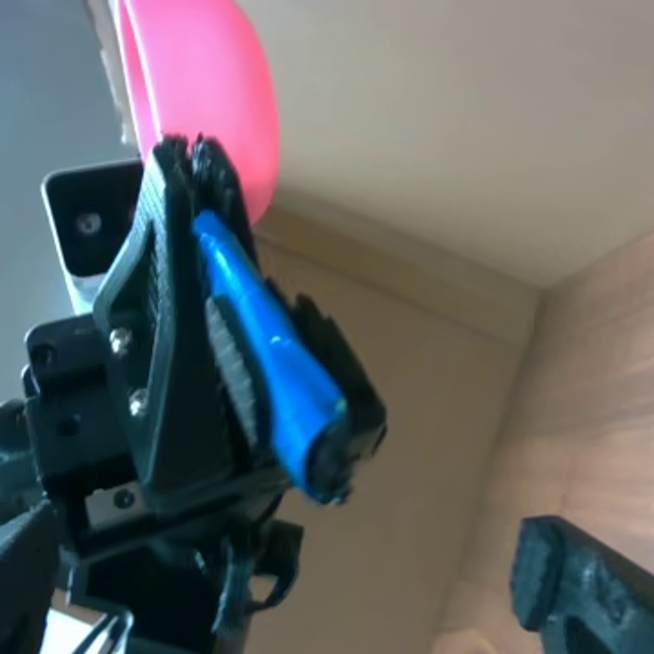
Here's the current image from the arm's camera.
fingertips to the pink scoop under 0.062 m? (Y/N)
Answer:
N
